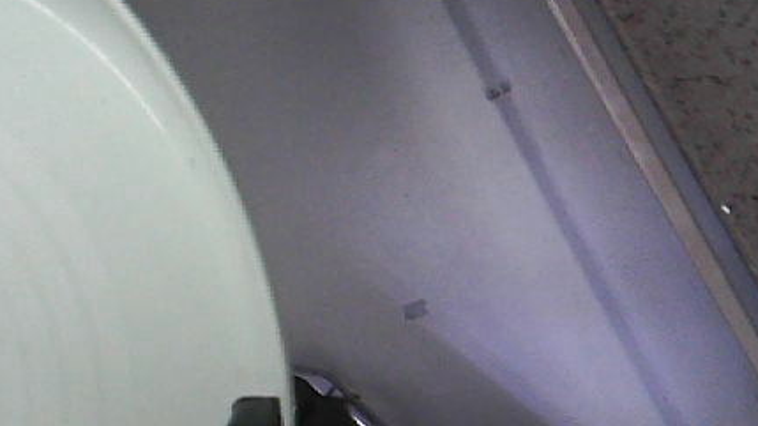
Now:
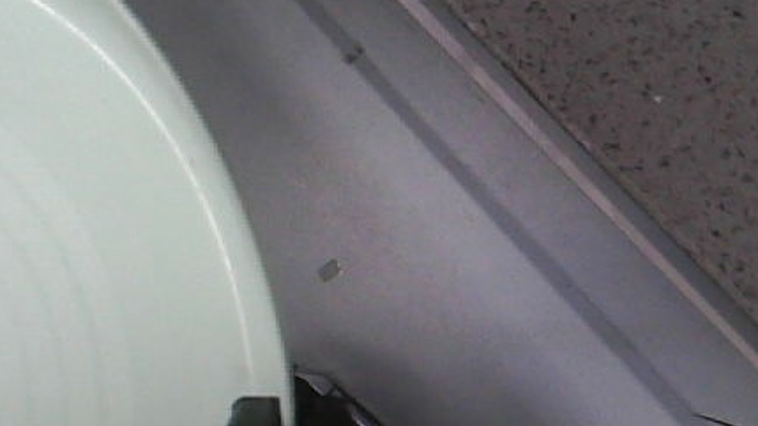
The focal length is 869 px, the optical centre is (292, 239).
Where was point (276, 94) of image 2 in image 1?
[405, 111]
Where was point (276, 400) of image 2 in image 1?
on the gripper
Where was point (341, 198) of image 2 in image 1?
[446, 238]
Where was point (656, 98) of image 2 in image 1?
out of view
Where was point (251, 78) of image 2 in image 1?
[383, 88]
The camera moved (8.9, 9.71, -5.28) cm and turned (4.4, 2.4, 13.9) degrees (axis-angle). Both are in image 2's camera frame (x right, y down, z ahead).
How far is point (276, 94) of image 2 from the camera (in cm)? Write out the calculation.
In image 1: (405, 111)
Lens distortion: small
Corrected for the turn = (405, 111) rotated by (-4.4, -2.4, -13.9) degrees = (342, 160)
Shift in x = 342 − 276 = 66 px
Pixels from centre = 342 − 292 = 50 px
Depth = (focal length × move right − pixels from centre × move ahead) / shift = (869 × 8.9 − 50 × (-5.28)) / 66 = (7734.1 − (-264)) / 66 = 7998.1 / 66 = 121.2 cm
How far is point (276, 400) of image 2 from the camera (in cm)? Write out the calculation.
In image 1: it moves with the camera, so can't triangulate
Estimated depth ≈ 11.3 cm
